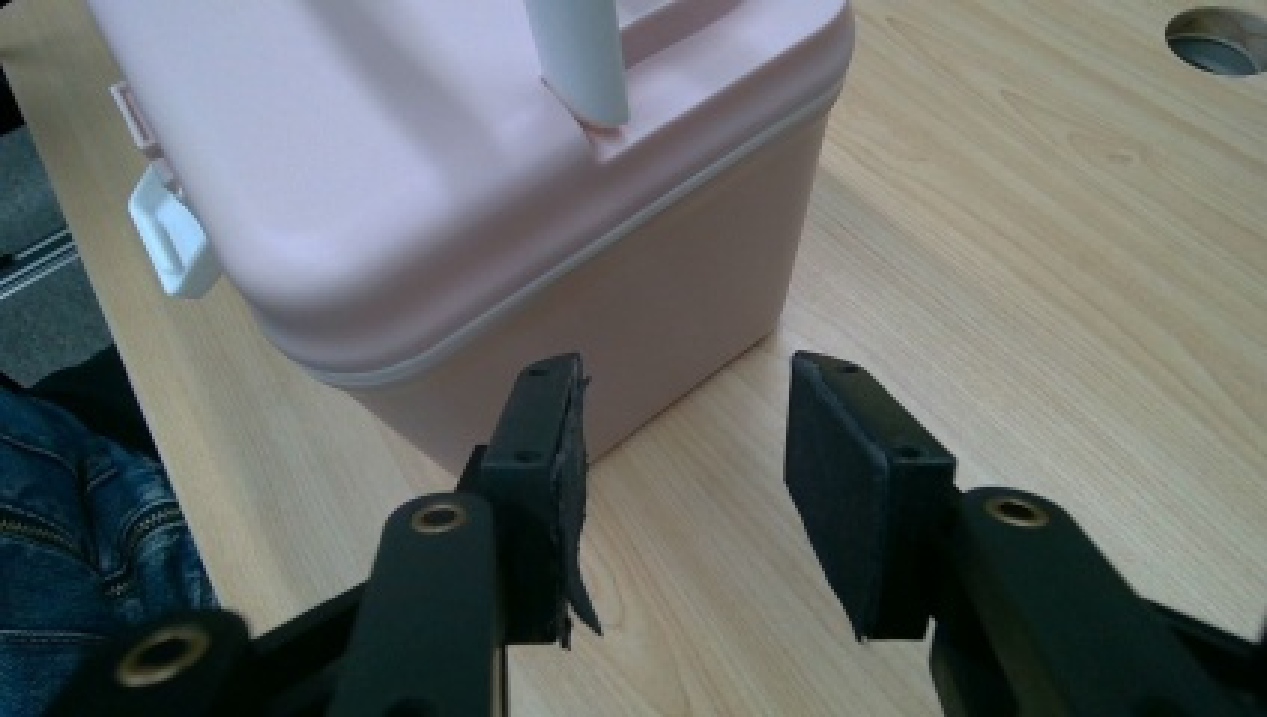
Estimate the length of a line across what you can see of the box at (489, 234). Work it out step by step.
True span ≈ 20.3 cm
Edges: (141, 234), (799, 234)
Span in the image = 799 - 141 = 658 px
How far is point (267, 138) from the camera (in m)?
0.127
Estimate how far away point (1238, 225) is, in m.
0.273
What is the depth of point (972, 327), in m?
0.265
